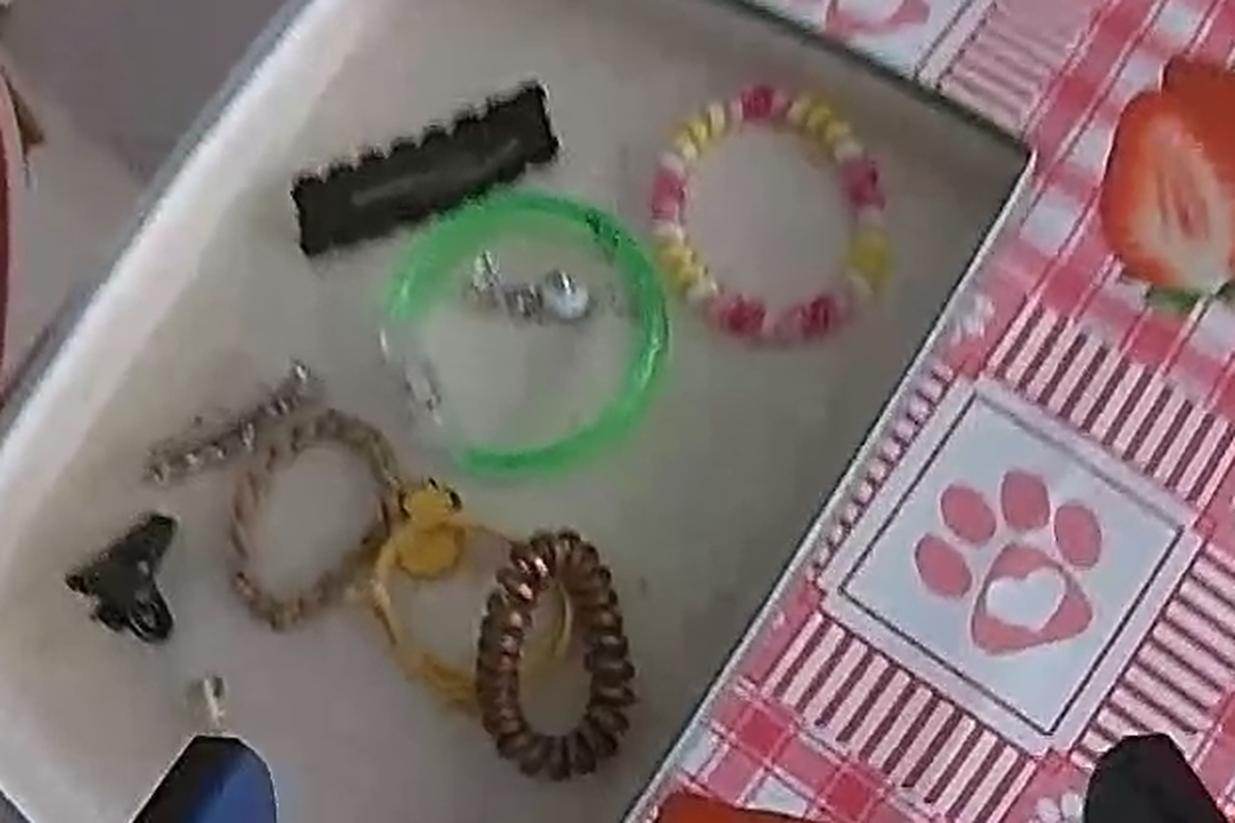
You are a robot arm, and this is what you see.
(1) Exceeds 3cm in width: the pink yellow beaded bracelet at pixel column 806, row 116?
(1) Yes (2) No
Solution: 1
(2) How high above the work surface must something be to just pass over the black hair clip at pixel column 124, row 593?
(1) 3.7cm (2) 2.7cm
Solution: 2
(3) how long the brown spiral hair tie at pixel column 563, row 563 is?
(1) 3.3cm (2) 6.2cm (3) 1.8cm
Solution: 2
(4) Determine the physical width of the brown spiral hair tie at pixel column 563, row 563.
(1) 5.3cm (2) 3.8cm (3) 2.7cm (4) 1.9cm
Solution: 2
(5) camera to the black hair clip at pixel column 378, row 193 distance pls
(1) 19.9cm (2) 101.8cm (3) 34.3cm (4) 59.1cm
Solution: 3
